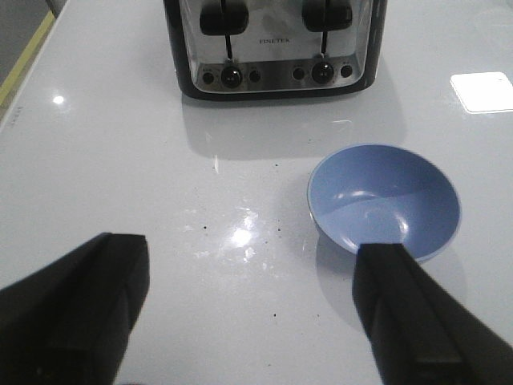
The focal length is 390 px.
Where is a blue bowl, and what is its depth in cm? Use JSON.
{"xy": [374, 192], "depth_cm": 41.6}
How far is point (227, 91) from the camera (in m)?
0.51
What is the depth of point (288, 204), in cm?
42.6
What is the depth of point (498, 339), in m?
0.07
